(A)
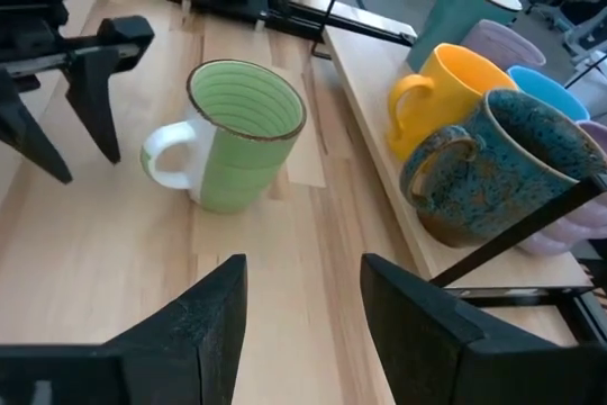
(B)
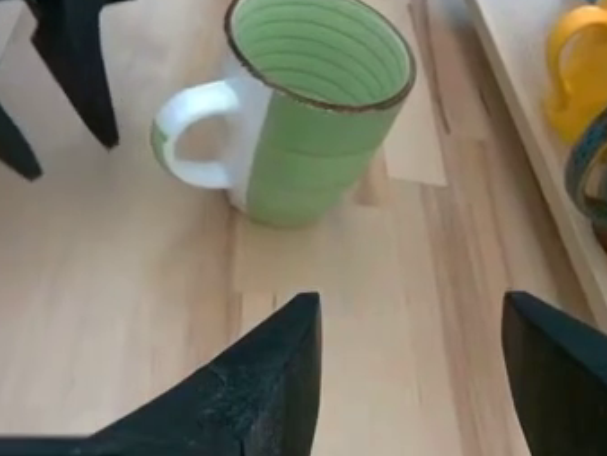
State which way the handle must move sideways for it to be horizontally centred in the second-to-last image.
right

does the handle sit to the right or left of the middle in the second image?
left

